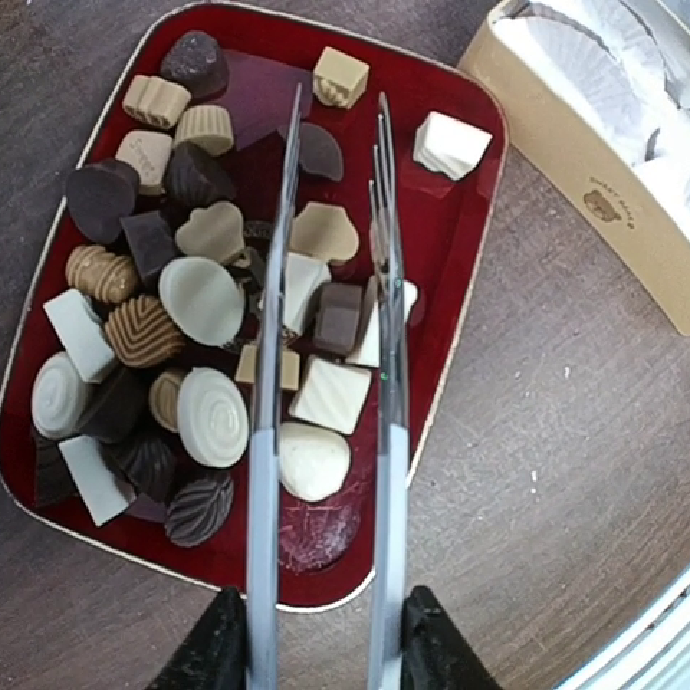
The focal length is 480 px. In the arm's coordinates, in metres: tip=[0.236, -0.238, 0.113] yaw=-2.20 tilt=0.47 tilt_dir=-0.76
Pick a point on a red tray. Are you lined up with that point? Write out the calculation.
Red tray: at (444, 216)
Spot straight below the gripper: (308, 505)
Gap right in the image ≈ 0.060 m
Gap up in the image ≈ 0.119 m
Image right, in the arm's axes = (cos(yaw), sin(yaw)) = (cos(-2.20), sin(-2.20)) = (-0.589, -0.808)
Image up, in the arm's axes = (-sin(yaw), cos(yaw)) = (0.808, -0.589)
Move = gap right × image right + gap up × image up = 0.060 × (-0.589, -0.808) + 0.119 × (0.808, -0.589) = (0.061, -0.119) m
Target = tip + move = (0.236, -0.238) + (0.061, -0.119) = (0.297, -0.357) m
Distance to move = √(0.061² + (-0.119)²) = 0.134 m
Lined up (within 0.02 m)? 0.134 ≥ 0.02, so no
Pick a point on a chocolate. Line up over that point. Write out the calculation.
Chocolate: at (102, 190)
Spot straight below the gripper: (308, 505)
Gap right in the image ≈ -0.080 m
Gap up in the image ≈ 0.120 m
Image right, in the arm's axes = (cos(yaw), sin(yaw)) = (cos(-2.20), sin(-2.20)) = (-0.589, -0.808)
Image up, in the arm's axes = (-sin(yaw), cos(yaw)) = (0.808, -0.589)
Move = gap right × image right + gap up × image up = -0.080 × (-0.589, -0.808) + 0.120 × (0.808, -0.589) = (0.144, -0.006) m
Target = tip + move = (0.236, -0.238) + (0.144, -0.006) = (0.380, -0.244) m
Distance to move = √(0.144² + (-0.006)²) = 0.144 m
Already lined up (within 0.02 m)? 0.144 ≥ 0.02, so no
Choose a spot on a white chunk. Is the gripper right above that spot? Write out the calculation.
White chunk: at (107, 495)
Spot straight below the gripper: (308, 505)
Gap right in the image ≈ -0.080 m
Gap up in the image ≈ 0.003 m
Image right, in the arm's axes = (cos(yaw), sin(yaw)) = (cos(-2.20), sin(-2.20)) = (-0.589, -0.808)
Image up, in the arm's axes = (-sin(yaw), cos(yaw)) = (0.808, -0.589)
Move = gap right × image right + gap up × image up = -0.080 × (-0.589, -0.808) + 0.003 × (0.808, -0.589) = (0.050, 0.063) m
Target = tip + move = (0.236, -0.238) + (0.050, 0.063) = (0.286, -0.175) m
Distance to move = √(0.050² + 0.063²) = 0.080 m
Lined up (within 0.02 m)? 0.080 ≥ 0.02, so no
